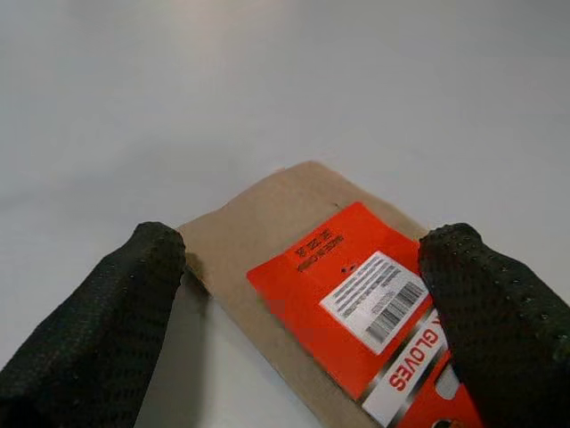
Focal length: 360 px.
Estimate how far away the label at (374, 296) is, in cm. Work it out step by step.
True span ≈ 2.0 cm
Edge pixels: (351, 275), (404, 322)
Span in the image = √((404 − 351)² + (322 − 275)²) = 71 px
Distance from the camera = focal length × true span ÷ span in the image = 360 × 2.0 ÷ 71 = 10.1 cm
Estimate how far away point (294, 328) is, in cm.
9.5
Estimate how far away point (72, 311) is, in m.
0.071
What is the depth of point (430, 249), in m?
0.097
